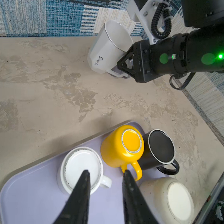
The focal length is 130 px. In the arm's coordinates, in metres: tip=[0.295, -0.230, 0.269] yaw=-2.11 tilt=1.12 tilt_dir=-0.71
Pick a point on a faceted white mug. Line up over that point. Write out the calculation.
Faceted white mug: at (106, 47)
Spot straight below the gripper: (67, 196)
Offset right in the image ≈ 0.022 m
Offset up in the image ≈ 0.248 m
Image right, in the arm's axes = (cos(yaw), sin(yaw)) = (cos(-2.11), sin(-2.11)) = (-0.513, -0.858)
Image up, in the arm's axes = (-sin(yaw), cos(yaw)) = (0.858, -0.513)
Move = offset right * image right + offset up * image up = 0.022 * (-0.513, -0.858) + 0.248 * (0.858, -0.513) = (0.201, -0.146) m
Goal = tip + move = (0.295, -0.230) + (0.201, -0.146) = (0.496, -0.376) m
Distance to move = sqrt(0.201^2 + (-0.146)^2) = 0.248 m
Lined up to begin with (within 0.02 m)? 0.248 >= 0.02, so no
